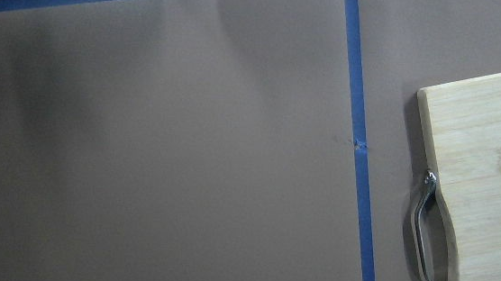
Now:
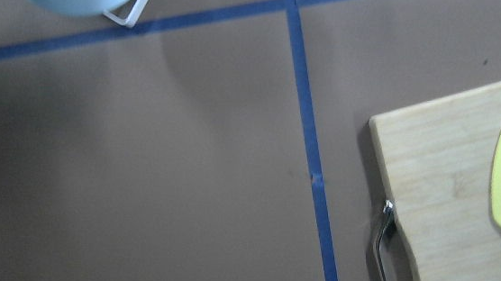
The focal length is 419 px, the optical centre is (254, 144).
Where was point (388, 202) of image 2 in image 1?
[431, 172]
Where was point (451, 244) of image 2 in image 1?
[491, 218]
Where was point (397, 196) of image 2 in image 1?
[441, 167]
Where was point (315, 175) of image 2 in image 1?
[359, 142]
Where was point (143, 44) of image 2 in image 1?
[200, 0]
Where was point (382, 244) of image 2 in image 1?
[421, 214]
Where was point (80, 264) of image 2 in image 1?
[119, 214]
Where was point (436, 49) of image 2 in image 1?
[489, 26]
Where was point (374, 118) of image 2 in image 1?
[424, 89]
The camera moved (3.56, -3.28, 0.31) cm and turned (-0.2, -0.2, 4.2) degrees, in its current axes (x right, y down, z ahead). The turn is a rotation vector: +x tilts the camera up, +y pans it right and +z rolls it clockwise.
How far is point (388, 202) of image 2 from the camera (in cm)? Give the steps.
Match in image 1: (431, 172)
Lens distortion: small
Corrected for the turn = (431, 172) rotated by (0.2, 0.2, -4.2) degrees = (434, 157)
Shift in x = 434 - 388 = 46 px
Pixels from centre = 434 - 254 = 180 px
Depth = (focal length * move right - pixels from centre * move ahead) / shift = (419 * 3.56 - 180 * 0.31) / 46 = (1491.64 - 55.8) / 46 = 1435.84 / 46 = 31.2 cm
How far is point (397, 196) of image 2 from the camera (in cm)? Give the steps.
Match in image 1: (441, 167)
Lens distortion: small
Corrected for the turn = (441, 167) rotated by (0.2, 0.2, -4.2) degrees = (444, 152)
Shift in x = 444 - 397 = 47 px
Pixels from centre = 444 - 254 = 190 px
Depth = (focal length * move right - pixels from centre * move ahead) / shift = (419 * 3.56 - 190 * 0.31) / 47 = (1491.64 - 58.9) / 47 = 1432.74 / 47 = 30.5 cm
